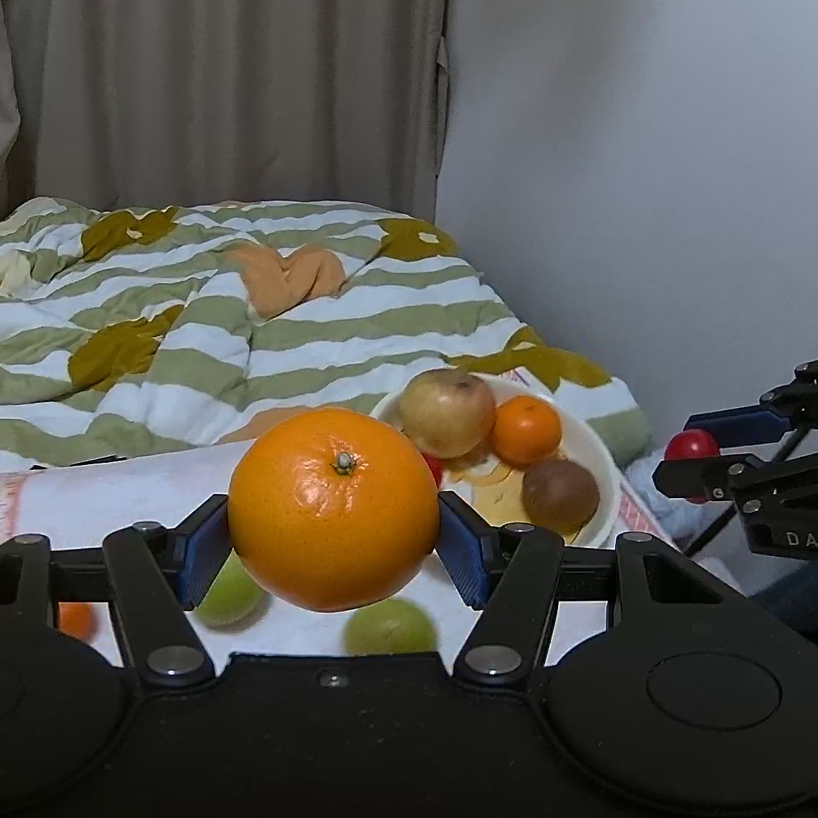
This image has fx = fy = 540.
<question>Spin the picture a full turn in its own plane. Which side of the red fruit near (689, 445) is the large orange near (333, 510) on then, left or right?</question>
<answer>left</answer>
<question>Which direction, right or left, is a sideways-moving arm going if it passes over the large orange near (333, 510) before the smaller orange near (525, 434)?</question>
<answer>right</answer>
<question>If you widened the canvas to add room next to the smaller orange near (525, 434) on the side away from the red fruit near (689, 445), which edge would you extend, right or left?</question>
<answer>left</answer>
